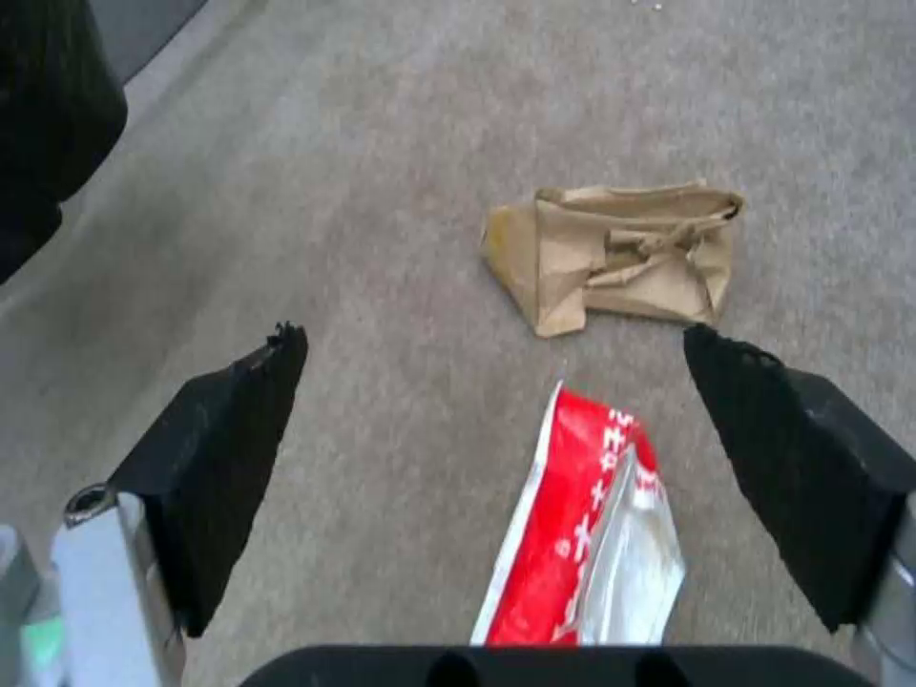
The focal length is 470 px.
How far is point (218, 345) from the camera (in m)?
0.40
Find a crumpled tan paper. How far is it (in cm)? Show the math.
Location: (616, 253)
Endpoints: (487, 265), (730, 255)
Size in the image = √((730 - 487)² + (265 - 255)²) = 243 px
Real size ≈ 16.8 cm
Depth = focal length × real size / size in the image = 470 × 16.8 / 243 = 32.5 cm
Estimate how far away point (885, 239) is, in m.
0.33
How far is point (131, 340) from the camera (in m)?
0.42
